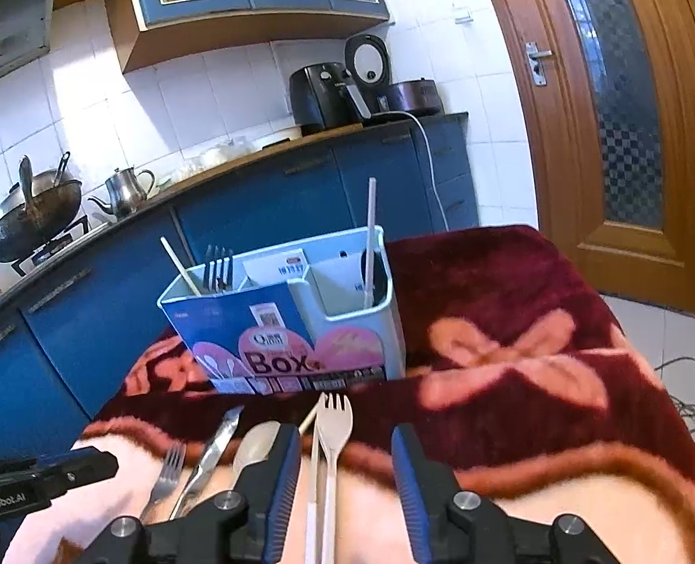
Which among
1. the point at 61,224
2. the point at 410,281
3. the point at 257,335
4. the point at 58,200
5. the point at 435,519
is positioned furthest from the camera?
the point at 61,224

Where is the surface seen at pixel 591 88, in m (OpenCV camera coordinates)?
(0.865, -0.752, 0.924)

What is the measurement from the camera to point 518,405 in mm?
209

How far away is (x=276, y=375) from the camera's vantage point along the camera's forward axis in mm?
286

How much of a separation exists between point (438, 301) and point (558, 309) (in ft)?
0.412

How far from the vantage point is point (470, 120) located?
1.376m

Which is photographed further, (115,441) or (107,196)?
(107,196)

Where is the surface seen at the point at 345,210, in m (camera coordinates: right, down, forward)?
(-0.005, -0.207, 1.011)

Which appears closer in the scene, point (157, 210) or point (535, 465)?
point (535, 465)

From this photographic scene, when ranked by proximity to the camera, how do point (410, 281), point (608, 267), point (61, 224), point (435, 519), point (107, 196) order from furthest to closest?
point (608, 267) > point (107, 196) > point (61, 224) > point (410, 281) > point (435, 519)

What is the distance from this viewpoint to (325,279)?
30.1 cm

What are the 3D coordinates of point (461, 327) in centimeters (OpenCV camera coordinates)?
(10.6, 4.0, 31.8)

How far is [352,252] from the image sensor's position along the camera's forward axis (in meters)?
0.288

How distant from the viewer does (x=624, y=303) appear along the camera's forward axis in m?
1.148

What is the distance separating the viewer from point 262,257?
0.303 metres

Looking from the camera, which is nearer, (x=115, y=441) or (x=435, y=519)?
(x=435, y=519)

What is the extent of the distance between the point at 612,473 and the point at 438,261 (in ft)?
1.138

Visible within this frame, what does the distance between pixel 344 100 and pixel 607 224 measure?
43.01 inches

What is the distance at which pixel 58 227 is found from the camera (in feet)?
2.137

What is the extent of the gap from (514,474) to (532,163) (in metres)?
1.403

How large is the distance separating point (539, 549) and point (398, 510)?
12.9cm

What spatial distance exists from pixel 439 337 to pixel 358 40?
4.865 ft

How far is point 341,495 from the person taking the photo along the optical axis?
18.4 cm
